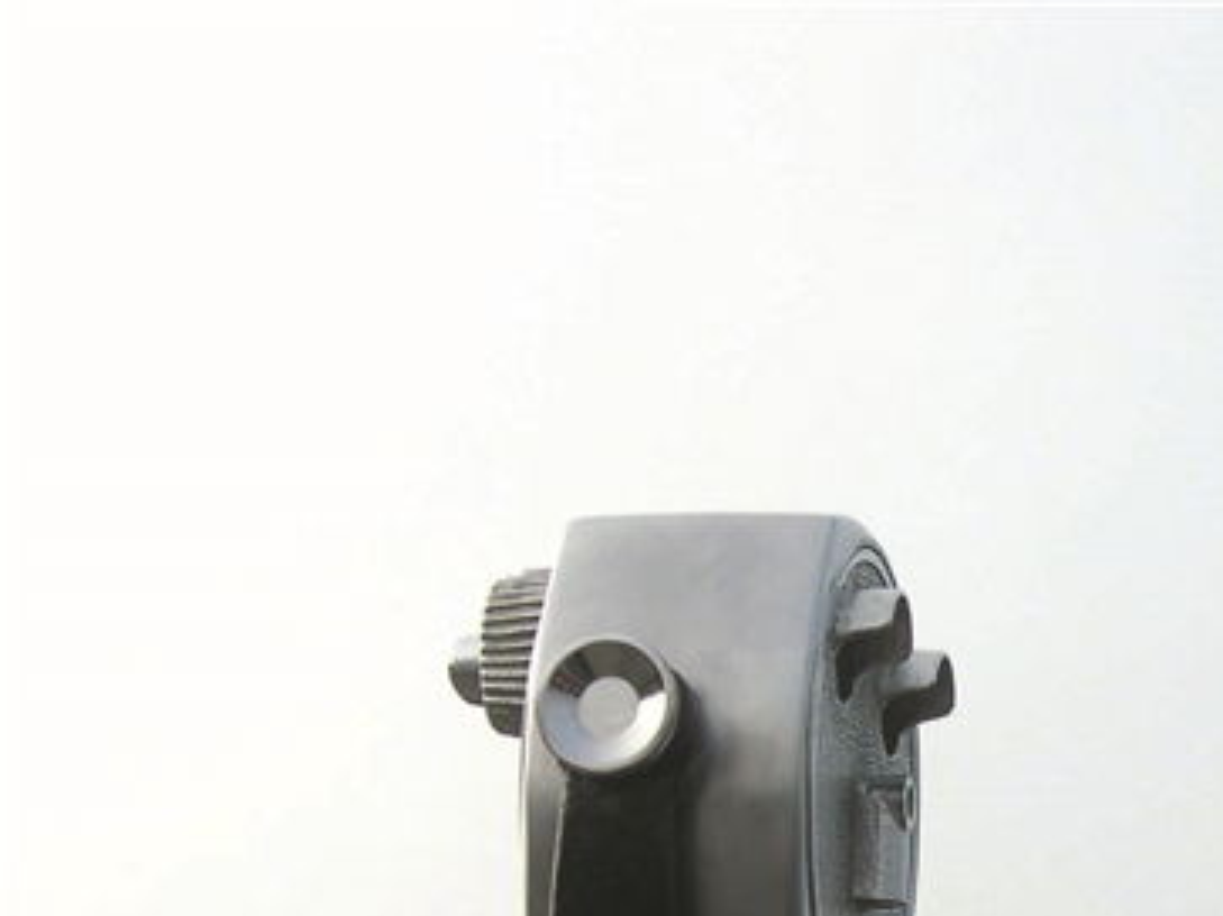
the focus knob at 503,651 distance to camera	2.88 m
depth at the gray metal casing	2.75 m
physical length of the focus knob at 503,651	0.10 m
